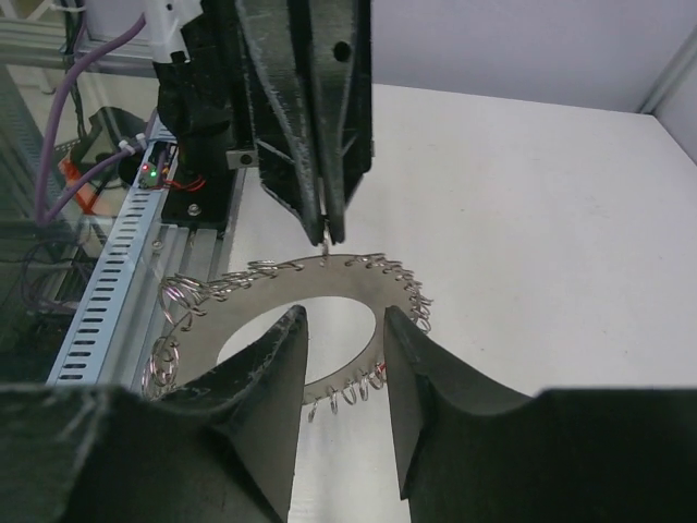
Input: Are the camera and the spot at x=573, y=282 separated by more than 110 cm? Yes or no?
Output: No.
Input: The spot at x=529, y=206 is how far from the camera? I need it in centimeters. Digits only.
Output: 55.7
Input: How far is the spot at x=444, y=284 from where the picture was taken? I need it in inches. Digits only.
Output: 17.9
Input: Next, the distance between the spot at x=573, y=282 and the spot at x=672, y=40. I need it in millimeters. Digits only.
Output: 554
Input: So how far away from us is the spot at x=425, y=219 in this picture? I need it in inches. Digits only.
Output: 20.3
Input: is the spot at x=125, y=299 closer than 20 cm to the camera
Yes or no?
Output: No.
